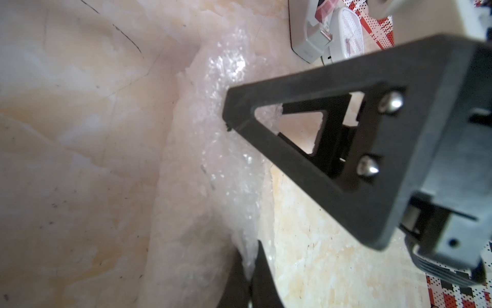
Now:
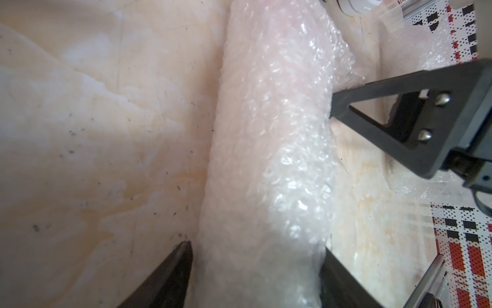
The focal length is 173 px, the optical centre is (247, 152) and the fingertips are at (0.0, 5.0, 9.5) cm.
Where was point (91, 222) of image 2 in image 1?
[58, 289]
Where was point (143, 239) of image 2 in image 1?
[106, 303]
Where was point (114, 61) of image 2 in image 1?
[103, 138]
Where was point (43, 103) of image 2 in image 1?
[34, 180]
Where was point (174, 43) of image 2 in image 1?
[160, 116]
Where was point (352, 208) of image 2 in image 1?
[330, 260]
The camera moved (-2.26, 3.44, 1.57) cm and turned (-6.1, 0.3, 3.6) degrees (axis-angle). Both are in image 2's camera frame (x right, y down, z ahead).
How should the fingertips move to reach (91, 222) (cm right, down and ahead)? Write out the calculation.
Same point in image 1: (58, 289)
Lens distortion: small
Corrected for the turn = (58, 289) rotated by (6.1, -0.3, -3.6) degrees = (78, 272)
Disparity in y = 272 - 222 = 50 px
Pixels from centre = 272 - 152 = 120 px
Depth = (focal length * move down - pixels from centre * move ahead) / disparity = (173 * 3.44 - 120 * 1.57) / 50 = (595.12 - 188.4) / 50 = 406.72 / 50 = 8.1 cm
Right of the camera: about -7.4 cm
Down from the camera: about 3.1 cm
Offset = (right, down, depth) - fingertips = (-7.4, 3.1, 8.1) - (0.0, 5.0, 9.5) = (-7.4, -1.9, -1.4) cm
Between the fingers? no
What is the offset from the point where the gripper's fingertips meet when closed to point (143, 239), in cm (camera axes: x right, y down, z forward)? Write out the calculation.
Same point in image 1: (106, 303)
Lens distortion: small
Corrected for the turn = (106, 303) rotated by (6.1, -0.3, -3.6) degrees = (125, 281)
Disparity in y = 281 - 239 = 42 px
Pixels from centre = 281 - 152 = 129 px
Depth = (focal length * move down - pixels from centre * move ahead) / disparity = (173 * 3.44 - 129 * 1.57) / 42 = (595.12 - 202.53) / 42 = 392.59 / 42 = 9.3 cm
Right of the camera: about -5.6 cm
Down from the camera: about 4.4 cm
Offset = (right, down, depth) - fingertips = (-5.6, 4.4, 9.3) - (0.0, 5.0, 9.5) = (-5.6, -0.6, -0.2) cm
Between the fingers? no
